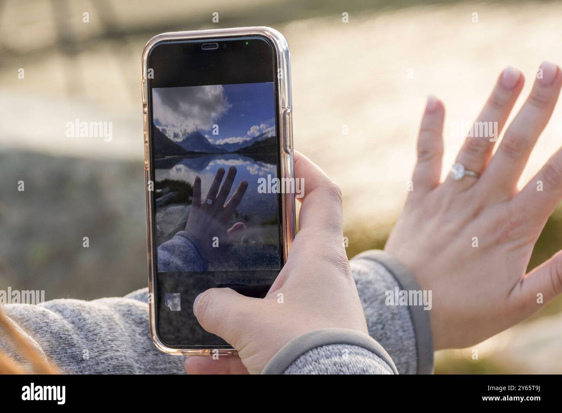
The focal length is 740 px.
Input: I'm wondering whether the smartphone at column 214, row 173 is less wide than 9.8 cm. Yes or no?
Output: yes
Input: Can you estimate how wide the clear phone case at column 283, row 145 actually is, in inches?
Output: 3.0 in
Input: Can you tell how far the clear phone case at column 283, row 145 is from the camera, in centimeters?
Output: 36.7 cm
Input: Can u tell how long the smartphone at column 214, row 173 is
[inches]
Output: 6.4 in
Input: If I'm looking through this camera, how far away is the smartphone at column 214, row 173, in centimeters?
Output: 37.0 cm
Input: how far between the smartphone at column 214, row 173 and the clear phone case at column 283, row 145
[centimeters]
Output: 3.7 cm
